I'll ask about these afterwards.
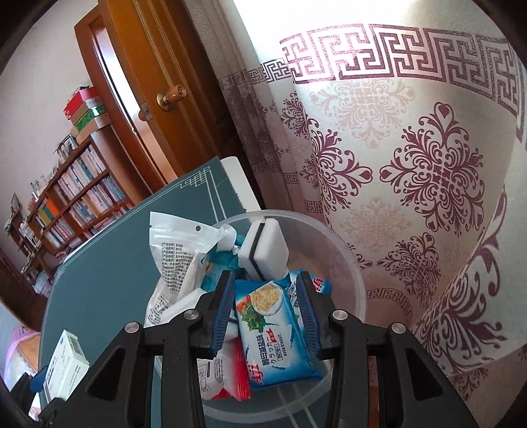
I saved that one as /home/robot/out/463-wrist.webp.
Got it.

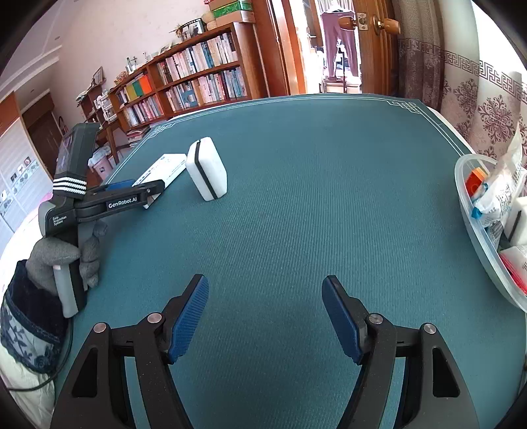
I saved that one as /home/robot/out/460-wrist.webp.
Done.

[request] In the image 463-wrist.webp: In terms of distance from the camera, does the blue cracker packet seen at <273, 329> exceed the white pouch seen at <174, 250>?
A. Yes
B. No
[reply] B.
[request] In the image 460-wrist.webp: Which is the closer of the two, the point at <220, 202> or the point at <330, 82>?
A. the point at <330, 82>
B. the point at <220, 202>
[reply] B.
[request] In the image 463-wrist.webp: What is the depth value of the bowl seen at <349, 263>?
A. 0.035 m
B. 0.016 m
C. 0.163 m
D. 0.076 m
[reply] C.
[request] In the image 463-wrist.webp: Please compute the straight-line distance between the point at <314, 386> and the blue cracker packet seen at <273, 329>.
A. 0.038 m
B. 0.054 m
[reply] B.
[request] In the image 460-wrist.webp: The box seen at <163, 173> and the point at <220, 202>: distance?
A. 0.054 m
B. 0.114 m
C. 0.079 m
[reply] B.
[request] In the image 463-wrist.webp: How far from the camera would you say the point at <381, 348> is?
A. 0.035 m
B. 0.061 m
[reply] B.
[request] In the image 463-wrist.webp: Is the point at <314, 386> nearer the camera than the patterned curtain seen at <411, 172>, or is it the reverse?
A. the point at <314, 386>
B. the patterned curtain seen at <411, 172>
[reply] A.
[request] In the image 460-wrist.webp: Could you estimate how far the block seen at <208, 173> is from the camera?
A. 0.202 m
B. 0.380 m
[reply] A.
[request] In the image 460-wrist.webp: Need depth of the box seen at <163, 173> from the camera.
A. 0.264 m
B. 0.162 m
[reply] A.
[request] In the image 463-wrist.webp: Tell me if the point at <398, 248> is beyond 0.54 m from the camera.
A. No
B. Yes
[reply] A.
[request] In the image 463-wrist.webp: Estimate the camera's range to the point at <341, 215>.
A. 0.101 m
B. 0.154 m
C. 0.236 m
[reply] C.
